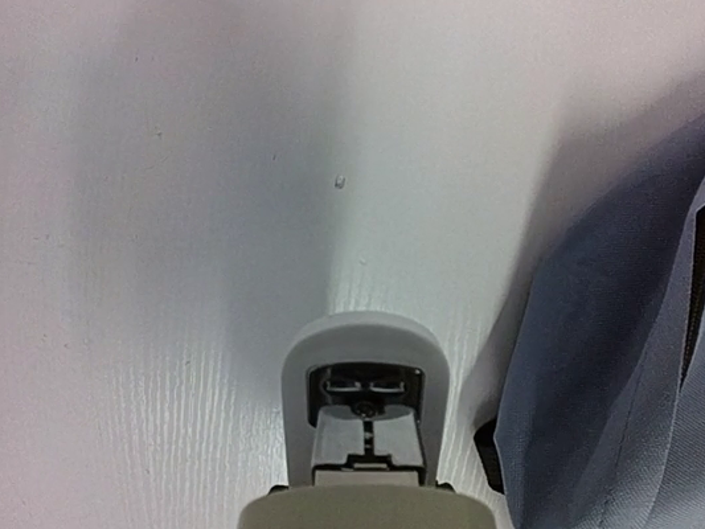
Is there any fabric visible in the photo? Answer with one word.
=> Yes
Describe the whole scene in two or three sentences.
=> The view looks down on a white, lightly textured surface with soft shadows and a few small specks. A pale object with a metal part, resembling a stapler, enters from the bottom edge. A blue-grey fabric item with a black tab fills the right side.
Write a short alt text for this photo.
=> A pale stapler-like object and a blue-grey fabric item rest on a white surface.
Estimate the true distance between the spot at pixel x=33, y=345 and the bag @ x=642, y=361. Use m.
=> 0.229 m
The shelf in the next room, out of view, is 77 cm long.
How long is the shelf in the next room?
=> The shelf in the next room is 77 cm long.
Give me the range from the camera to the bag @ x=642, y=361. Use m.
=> 0.127 m
